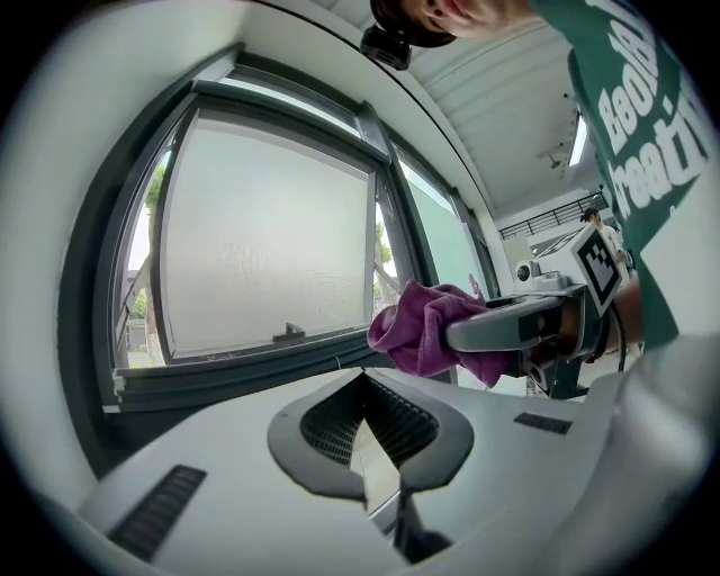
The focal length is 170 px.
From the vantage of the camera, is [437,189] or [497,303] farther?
[437,189]

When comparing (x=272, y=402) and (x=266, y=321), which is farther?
(x=266, y=321)

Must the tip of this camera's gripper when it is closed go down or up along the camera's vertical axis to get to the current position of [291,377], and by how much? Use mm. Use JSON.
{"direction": "down", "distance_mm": 98}

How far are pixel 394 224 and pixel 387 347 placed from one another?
0.649 meters

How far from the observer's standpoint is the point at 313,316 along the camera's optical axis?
0.527 m

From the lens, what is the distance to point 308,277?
0.529 metres

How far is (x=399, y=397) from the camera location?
2.79 inches

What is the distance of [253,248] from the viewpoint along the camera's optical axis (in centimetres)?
42.5

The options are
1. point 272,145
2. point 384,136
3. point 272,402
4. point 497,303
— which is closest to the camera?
point 272,402

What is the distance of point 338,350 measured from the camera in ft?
1.061

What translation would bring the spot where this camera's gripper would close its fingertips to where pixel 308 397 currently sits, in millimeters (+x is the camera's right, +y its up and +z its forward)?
(-33, 2, -41)

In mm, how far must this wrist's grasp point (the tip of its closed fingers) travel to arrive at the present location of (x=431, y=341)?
50

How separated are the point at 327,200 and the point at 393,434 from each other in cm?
67.6

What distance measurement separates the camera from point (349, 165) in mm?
632

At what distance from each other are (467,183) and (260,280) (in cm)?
246.0

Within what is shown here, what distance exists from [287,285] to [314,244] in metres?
0.165

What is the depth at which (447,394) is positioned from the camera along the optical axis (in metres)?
0.068

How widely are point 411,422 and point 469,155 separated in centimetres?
236.5

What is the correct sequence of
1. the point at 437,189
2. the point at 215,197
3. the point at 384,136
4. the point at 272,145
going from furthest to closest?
the point at 437,189 → the point at 384,136 → the point at 272,145 → the point at 215,197

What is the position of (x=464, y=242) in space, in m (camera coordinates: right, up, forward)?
(1.021, 0.444, 1.525)

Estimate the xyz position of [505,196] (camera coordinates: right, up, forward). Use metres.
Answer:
(2.617, 1.651, 2.330)

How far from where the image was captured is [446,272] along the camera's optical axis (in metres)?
0.964

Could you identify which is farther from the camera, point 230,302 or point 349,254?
point 349,254

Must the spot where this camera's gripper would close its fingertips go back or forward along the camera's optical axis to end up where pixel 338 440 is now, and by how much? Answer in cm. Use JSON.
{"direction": "back", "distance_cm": 3.7}

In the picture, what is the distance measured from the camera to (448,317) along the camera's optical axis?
0.423 ft

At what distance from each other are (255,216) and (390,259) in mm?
523

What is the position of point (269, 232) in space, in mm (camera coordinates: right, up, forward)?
(-273, 162, 456)
